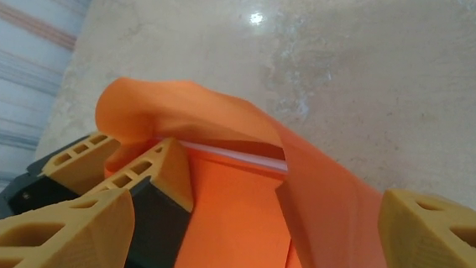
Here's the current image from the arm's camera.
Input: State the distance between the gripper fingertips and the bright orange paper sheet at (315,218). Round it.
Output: 3 centimeters
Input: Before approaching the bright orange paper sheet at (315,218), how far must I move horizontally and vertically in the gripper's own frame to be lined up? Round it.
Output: 2 centimeters right and 2 centimeters down
